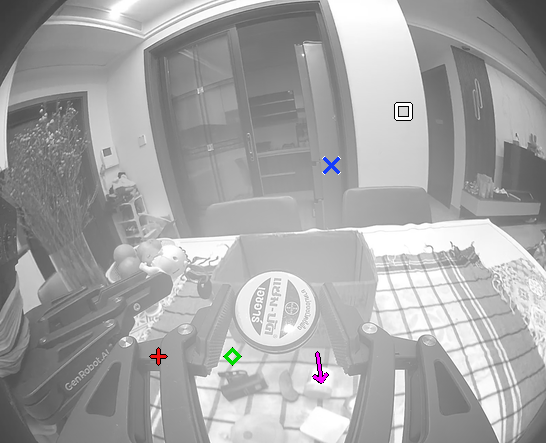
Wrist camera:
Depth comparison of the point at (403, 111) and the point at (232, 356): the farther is the point at (403, 111).
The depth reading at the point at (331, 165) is 62.2 in.
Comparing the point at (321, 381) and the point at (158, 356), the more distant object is the point at (321, 381).
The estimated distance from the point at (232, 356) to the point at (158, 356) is 12.3 in.
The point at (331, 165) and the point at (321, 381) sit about 62.8 in from each other.
